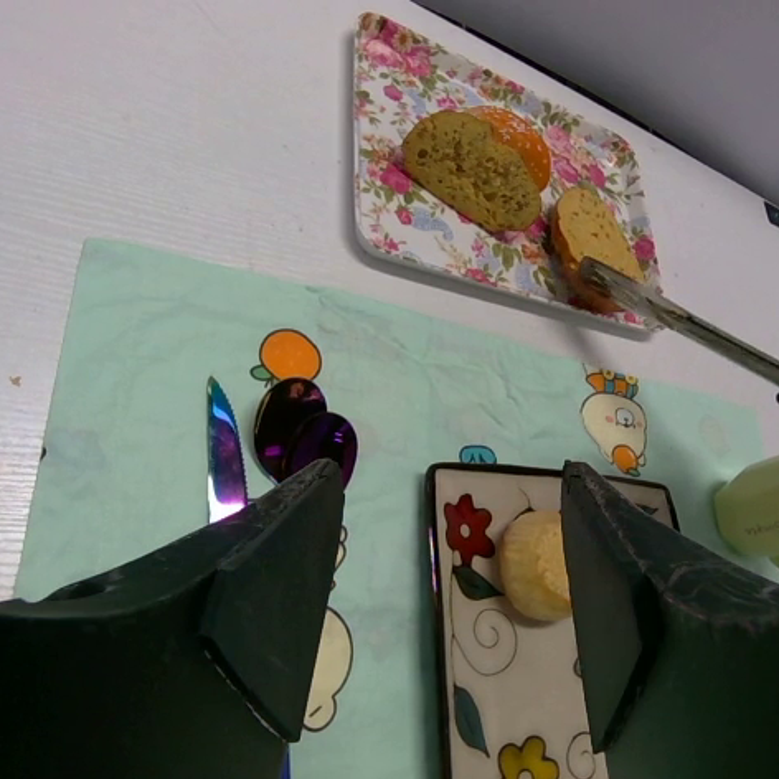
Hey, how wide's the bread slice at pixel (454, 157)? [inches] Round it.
2 in
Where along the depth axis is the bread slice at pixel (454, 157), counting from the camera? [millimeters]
448 mm
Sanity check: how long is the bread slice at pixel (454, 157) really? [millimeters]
106 mm
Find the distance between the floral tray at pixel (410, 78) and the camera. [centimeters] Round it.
50 cm
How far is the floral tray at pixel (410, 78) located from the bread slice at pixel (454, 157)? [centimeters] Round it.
10 cm
